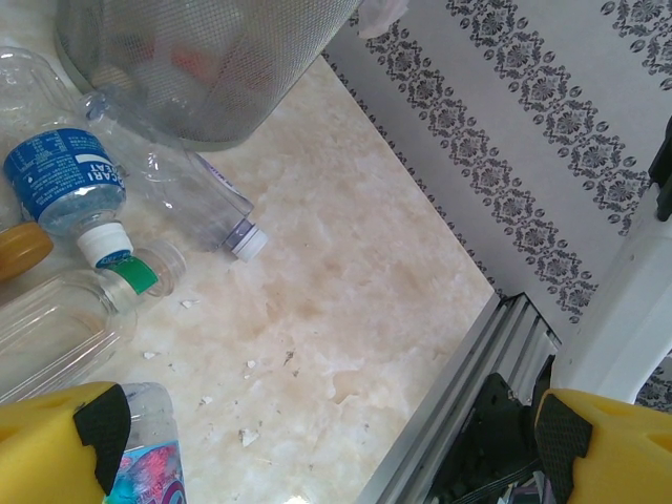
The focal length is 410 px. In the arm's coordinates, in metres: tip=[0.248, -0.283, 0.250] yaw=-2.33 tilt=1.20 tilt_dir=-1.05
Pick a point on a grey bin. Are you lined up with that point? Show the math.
Grey bin: at (211, 65)
Spot straight below the gripper: (133, 488)
Gap right in the picture ≈ -0.034 m (measured parallel to the ground, though from here the point appears right of the landing spot)
Gap up in the picture ≈ 0.290 m
Picture right, in the arm's axes = (cos(yaw), sin(yaw)) = (cos(-2.33), sin(-2.33)) = (-0.688, -0.725)
Picture up, in the arm's axes = (-sin(yaw), cos(yaw)) = (0.725, -0.688)
Move = gap right × picture right + gap up × picture up = -0.034 × (-0.688, -0.725) + 0.290 × (0.725, -0.688) = (0.234, -0.175) m
New position = tip + move = (0.248, -0.283) + (0.234, -0.175) = (0.482, -0.458) m
Length of the move = √(0.234² + (-0.175)²) = 0.292 m
Lined up (within 0.02 m)? 0.292 ≥ 0.02, so no
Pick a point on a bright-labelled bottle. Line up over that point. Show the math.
Bright-labelled bottle: at (61, 173)
Spot straight below the gripper: (133, 488)
Gap right in the picture ≈ -0.093 m
Gap up in the picture ≈ 0.172 m
Picture right, in the arm's axes = (cos(yaw), sin(yaw)) = (cos(-2.33), sin(-2.33)) = (-0.688, -0.725)
Picture up, in the arm's axes = (-sin(yaw), cos(yaw)) = (0.725, -0.688)
Move = gap right × picture right + gap up × picture up = -0.093 × (-0.688, -0.725) + 0.172 × (0.725, -0.688) = (0.189, -0.051) m
New position = tip + move = (0.248, -0.283) + (0.189, -0.051) = (0.437, -0.334) m
Length of the move = √(0.189² + (-0.051)²) = 0.196 m
Lined up before moving (within 0.02 m)? 0.196 ≥ 0.02, so no
